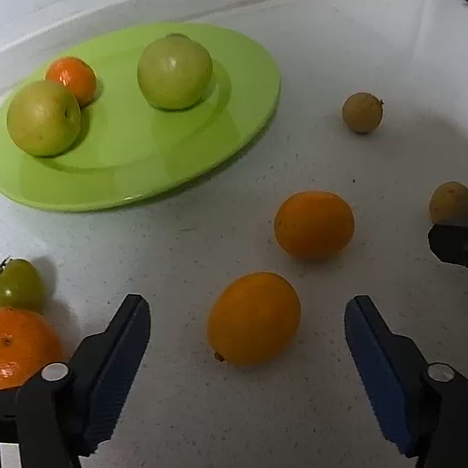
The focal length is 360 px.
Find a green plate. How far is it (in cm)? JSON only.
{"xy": [134, 151], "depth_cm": 21.5}
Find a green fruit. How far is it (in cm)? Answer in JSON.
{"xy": [173, 73], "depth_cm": 21.1}
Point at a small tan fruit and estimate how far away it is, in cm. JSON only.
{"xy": [361, 108], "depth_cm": 21.1}
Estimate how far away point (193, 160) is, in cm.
19.1
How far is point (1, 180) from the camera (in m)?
0.18
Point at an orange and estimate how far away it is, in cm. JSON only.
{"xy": [256, 317], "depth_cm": 12.4}
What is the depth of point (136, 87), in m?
0.26
